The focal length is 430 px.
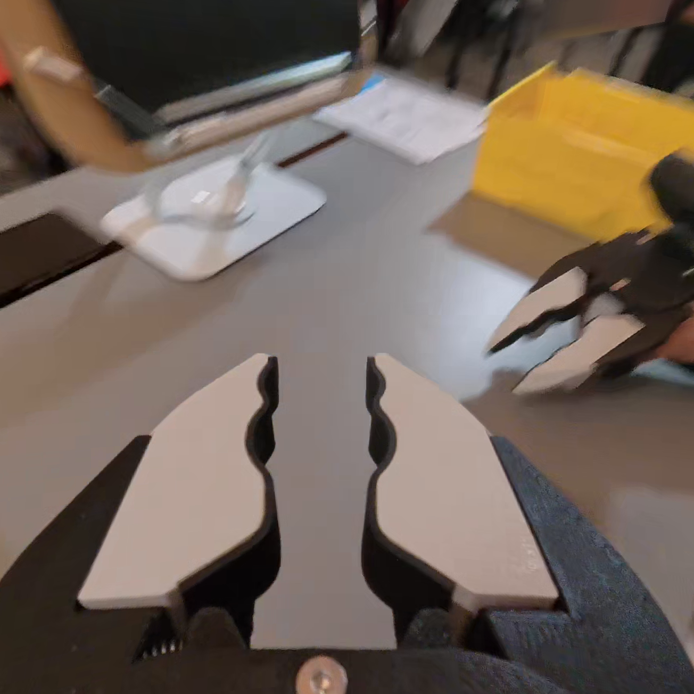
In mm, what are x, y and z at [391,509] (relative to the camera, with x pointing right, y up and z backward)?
(8, -30, -74)

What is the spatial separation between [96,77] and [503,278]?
0.410 meters

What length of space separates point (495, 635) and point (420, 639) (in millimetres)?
11

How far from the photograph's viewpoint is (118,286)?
427 mm

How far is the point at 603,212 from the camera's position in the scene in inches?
21.43

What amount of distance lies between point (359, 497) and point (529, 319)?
200 millimetres

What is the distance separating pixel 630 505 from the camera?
0.325 m

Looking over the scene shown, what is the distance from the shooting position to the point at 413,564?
6.4 centimetres

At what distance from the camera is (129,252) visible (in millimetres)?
465

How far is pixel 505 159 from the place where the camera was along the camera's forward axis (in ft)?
1.887

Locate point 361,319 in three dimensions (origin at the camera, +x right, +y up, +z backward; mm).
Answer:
(13, 23, -432)

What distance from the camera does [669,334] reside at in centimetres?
31.6

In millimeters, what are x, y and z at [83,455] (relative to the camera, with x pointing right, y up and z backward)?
(-197, -83, -303)

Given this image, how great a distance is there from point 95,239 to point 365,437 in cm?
37.2

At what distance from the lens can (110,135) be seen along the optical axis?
31.1 cm

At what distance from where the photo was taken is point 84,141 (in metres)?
0.304
